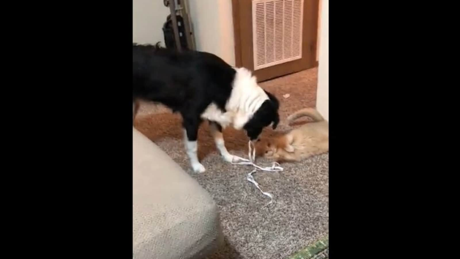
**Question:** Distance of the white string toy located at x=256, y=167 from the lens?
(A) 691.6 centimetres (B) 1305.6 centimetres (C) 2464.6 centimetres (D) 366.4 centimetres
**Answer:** D

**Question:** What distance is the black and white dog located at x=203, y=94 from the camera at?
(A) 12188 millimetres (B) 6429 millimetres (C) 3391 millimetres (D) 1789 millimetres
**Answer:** C

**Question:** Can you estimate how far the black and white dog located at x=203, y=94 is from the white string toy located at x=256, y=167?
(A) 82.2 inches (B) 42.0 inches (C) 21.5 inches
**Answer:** C

